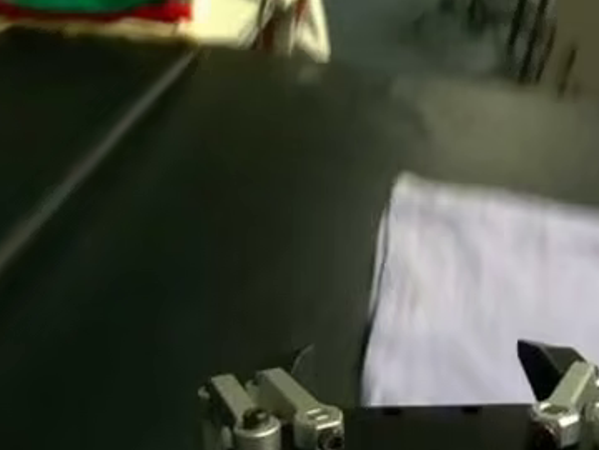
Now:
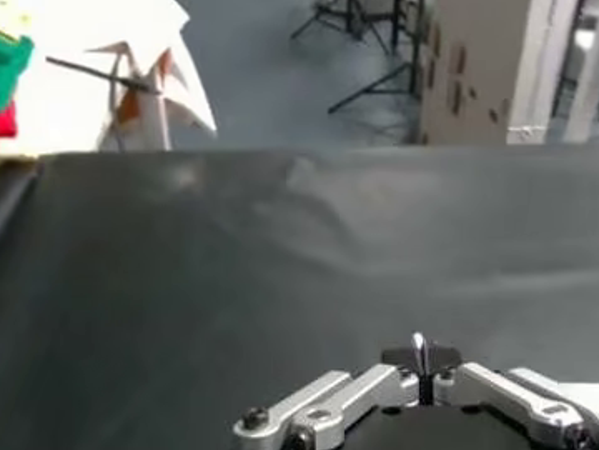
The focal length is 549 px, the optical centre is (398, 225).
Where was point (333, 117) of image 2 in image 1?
hidden
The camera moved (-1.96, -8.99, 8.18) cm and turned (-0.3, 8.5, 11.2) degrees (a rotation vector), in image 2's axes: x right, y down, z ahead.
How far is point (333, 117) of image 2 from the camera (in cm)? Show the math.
Same point in image 1: hidden, so can't triangulate
Depth ≈ 238.6 cm
